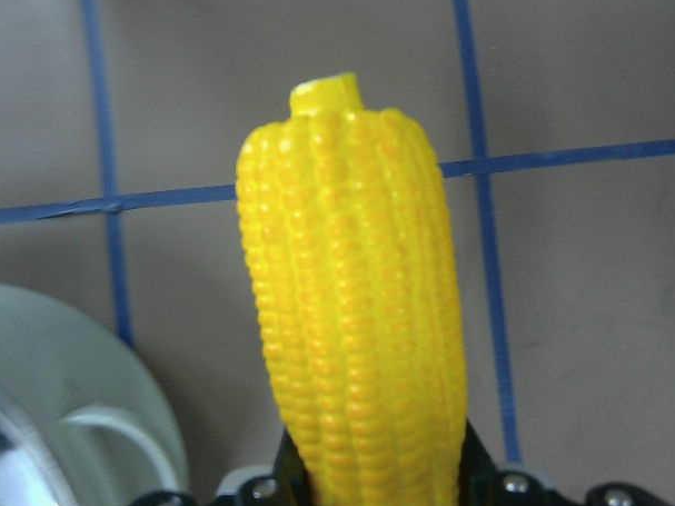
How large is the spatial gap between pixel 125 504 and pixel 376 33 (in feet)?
0.98

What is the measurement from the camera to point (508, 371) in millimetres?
335

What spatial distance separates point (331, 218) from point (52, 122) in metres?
0.30

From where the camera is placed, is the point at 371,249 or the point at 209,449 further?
the point at 209,449

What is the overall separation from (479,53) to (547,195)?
0.331ft

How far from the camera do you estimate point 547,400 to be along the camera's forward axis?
335 mm

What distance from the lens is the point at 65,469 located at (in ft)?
0.68

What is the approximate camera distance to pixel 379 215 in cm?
10.9

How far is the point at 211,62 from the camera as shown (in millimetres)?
334

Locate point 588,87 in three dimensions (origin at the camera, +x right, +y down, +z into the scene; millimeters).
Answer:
(162, -107, 333)

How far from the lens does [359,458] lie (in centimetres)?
11.6

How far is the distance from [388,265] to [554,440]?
0.940 ft

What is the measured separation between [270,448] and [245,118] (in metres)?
0.21

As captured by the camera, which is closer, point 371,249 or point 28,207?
point 371,249

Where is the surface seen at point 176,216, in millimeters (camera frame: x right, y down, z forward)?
(-104, -24, 334)

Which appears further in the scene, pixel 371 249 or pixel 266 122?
pixel 266 122

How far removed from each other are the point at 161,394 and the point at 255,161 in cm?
23.5

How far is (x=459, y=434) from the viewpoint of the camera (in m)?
0.12

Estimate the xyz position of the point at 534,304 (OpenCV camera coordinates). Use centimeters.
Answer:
(12.7, 3.3, 33.4)

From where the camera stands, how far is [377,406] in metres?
0.11

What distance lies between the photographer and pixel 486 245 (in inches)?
13.14
